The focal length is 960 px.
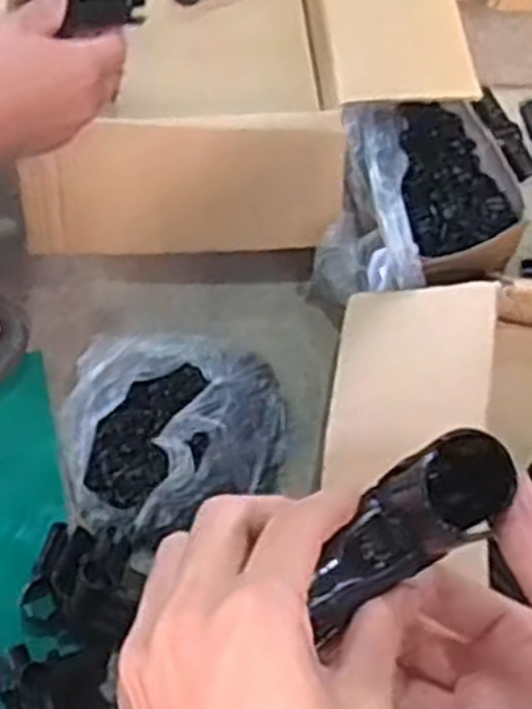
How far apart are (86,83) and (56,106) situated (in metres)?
0.024

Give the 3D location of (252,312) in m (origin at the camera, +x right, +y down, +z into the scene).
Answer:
(-0.014, -0.042, 0.947)

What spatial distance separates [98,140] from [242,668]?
0.638m

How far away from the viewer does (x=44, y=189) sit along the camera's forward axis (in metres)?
0.865

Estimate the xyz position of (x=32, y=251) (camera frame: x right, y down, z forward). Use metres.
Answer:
(-0.224, -0.099, 0.906)

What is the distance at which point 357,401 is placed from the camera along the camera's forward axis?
79.7cm

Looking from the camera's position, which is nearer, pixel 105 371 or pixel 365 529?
pixel 365 529

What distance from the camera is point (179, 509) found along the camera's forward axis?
793 millimetres

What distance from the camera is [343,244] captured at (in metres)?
0.905

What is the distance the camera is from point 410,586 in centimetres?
37.4

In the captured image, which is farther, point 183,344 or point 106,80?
point 183,344

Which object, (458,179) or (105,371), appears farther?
(458,179)

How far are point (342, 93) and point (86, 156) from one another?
0.823 ft

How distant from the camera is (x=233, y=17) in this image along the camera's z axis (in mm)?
1015

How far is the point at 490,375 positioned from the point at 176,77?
473mm

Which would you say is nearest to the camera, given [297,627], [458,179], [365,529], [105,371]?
[297,627]

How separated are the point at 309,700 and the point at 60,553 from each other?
1.757 feet

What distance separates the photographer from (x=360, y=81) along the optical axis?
2.980 ft

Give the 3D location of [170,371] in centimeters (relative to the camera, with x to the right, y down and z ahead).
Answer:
(-8.7, 1.4, 86.5)

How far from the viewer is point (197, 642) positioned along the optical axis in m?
0.301

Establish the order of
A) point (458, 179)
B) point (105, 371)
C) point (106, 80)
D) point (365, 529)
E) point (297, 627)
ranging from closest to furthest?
point (297, 627) → point (365, 529) → point (106, 80) → point (105, 371) → point (458, 179)

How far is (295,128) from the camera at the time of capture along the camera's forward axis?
84.9 cm

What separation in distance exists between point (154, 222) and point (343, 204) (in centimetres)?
17.9
